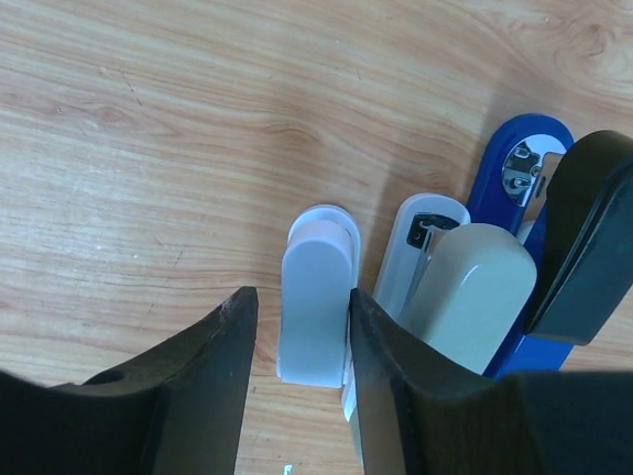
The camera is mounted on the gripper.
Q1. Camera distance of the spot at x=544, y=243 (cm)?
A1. Maybe 13cm.

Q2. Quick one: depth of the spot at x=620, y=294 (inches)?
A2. Its depth is about 5in.

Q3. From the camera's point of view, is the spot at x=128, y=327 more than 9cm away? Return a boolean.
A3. true

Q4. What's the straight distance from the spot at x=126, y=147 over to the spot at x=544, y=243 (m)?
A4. My estimate is 0.14m.

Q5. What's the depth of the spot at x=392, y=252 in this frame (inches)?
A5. Roughly 7in.

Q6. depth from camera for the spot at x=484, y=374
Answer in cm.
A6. I'd estimate 15cm.

